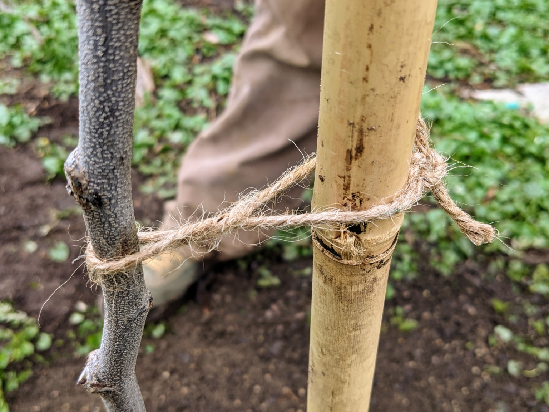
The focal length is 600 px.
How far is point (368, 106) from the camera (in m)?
0.212
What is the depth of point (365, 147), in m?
0.217
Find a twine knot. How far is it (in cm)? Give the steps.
Pixel: (330, 217)
Edge pixels: (85, 256), (445, 187)
Size in pixels = √((445 - 85)² + (256 - 187)²) = 367 px
Physical size ≈ 14.0 cm
Distance from the camera = focal length × physical size / size in pixels = 600 × 14.0 / 367 = 22.9 cm
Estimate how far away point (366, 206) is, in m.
0.228
